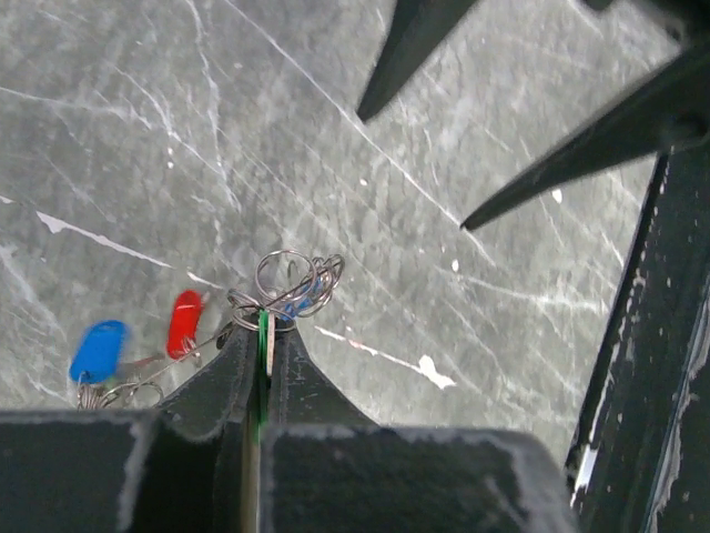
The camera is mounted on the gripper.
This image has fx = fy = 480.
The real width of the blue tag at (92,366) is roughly 2.8cm.
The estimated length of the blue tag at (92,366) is 4.3cm.
